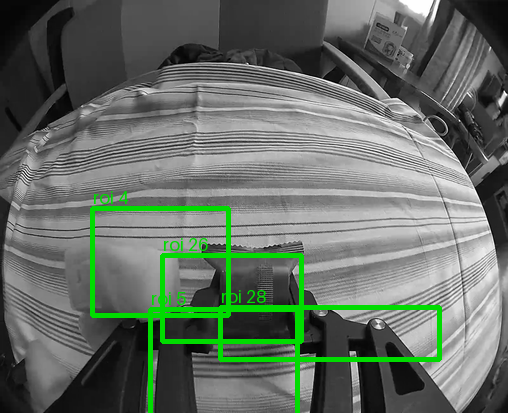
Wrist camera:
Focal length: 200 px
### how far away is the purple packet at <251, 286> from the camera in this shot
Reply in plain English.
Seen from the camera, the purple packet at <251, 286> lies at a depth of 8.9 centimetres.

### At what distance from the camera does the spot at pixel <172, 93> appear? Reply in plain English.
The spot at pixel <172, 93> lies at roughly 18.2 centimetres from the camera.

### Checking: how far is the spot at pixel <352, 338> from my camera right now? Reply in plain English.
The distance between the lens and the spot at pixel <352, 338> is 6.4 centimetres.

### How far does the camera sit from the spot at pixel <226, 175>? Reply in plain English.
Looking through the camera, the spot at pixel <226, 175> is about 15.7 centimetres away.

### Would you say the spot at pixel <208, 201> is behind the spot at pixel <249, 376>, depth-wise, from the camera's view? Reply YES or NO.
YES

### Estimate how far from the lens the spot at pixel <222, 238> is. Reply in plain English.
Relative to the camera, the spot at pixel <222, 238> sits at a depth of 13.7 centimetres.

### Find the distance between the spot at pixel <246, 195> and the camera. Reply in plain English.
From the viewpoint of this photo, the spot at pixel <246, 195> is 15.2 centimetres away.

